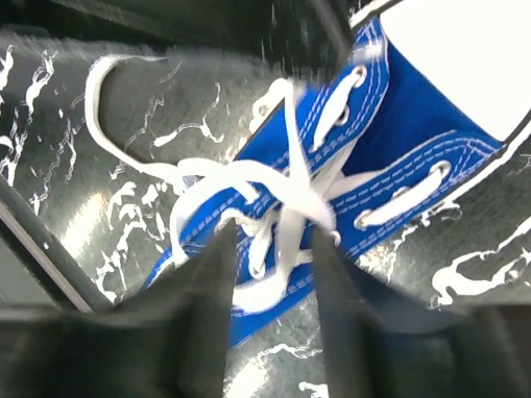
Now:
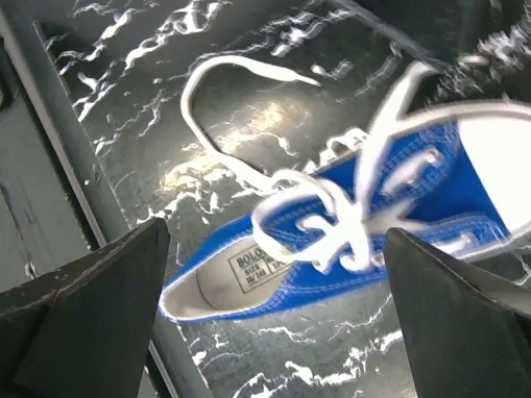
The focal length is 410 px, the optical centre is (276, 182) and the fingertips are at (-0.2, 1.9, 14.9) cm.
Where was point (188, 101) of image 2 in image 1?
[97, 121]
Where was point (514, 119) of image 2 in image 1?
out of view
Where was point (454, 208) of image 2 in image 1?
[411, 138]
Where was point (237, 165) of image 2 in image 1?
[169, 173]
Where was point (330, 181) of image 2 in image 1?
[248, 160]
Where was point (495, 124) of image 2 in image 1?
out of view
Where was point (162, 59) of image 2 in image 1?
[58, 87]
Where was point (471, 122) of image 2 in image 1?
[395, 8]
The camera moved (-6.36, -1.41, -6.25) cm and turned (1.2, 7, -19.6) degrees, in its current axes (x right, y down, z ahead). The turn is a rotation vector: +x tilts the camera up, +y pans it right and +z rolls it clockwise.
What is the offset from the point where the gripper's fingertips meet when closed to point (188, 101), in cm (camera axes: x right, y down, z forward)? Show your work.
In image 1: (97, 121)
Lens distortion: small
Corrected for the turn = (97, 121) rotated by (-1.2, -7, 19.6) degrees = (68, 58)
Parallax in x = 68 - 188 = -120 px
Pixels from centre = 68 - 276 = -208 px
Depth = (focal length * move right - pixels from centre * move ahead) / parallax = (410 * (-6.36) - (-208) * (-6.25)) / (-120) = (-2607.6 - 1300) / (-120) = -3907.6 / (-120) = 32.6 cm
Right of the camera = (x - centre x) * depth / focal length = (188 - 276) * 32.6 / 410 = -7.0 cm
Down from the camera = (y - centre y) * depth / focal length = (101 - 182) * 32.6 / 410 = -6.4 cm
Offset = (right, down, depth) - fingertips = (-7.0, -6.4, 32.6) - (-0.2, 1.9, 14.9) = (-6.8, -8.3, 17.7) cm
Between the fingers? no
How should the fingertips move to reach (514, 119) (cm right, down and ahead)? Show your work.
In image 1: out of view, so can't triangulate
Depth by eye ≈ 22.4 cm
Right of the camera ≈ 13.2 cm
Down from the camera ≈ -3.5 cm
Offset = (right, down, depth) - fingertips = (13.2, -3.5, 22.4) - (-0.2, 1.9, 14.9) = (13.4, -5.4, 7.5) cm
Between the fingers? no
